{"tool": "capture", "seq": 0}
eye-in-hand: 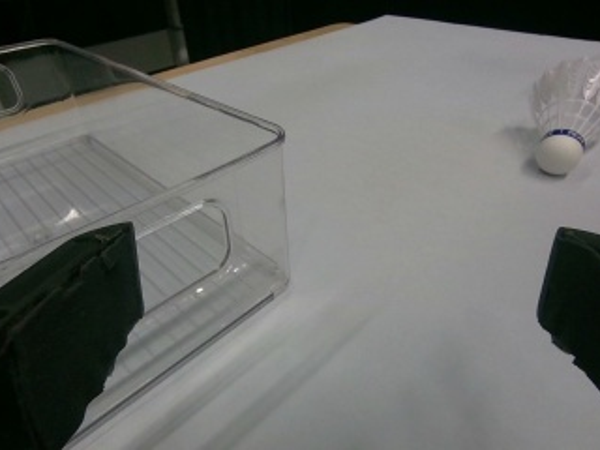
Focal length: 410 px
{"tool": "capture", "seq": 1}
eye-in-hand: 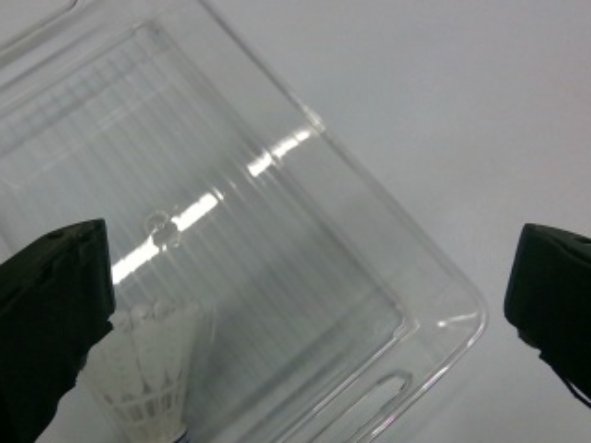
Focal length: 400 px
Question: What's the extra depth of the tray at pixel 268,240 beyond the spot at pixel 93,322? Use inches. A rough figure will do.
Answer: It's 6 inches deeper.

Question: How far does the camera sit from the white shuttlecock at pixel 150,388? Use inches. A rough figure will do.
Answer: It's about 8 inches away.

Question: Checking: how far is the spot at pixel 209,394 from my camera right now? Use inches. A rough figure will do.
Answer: Looks like 8 inches.

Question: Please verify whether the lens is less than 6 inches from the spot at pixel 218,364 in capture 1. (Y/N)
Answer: N

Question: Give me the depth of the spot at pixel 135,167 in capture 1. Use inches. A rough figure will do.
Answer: That's 9 inches.

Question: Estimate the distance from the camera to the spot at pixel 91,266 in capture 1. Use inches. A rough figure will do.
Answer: About 3 inches from the camera.

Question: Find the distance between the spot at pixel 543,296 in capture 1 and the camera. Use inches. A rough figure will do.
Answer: The spot at pixel 543,296 in capture 1 sits about 3 inches away.

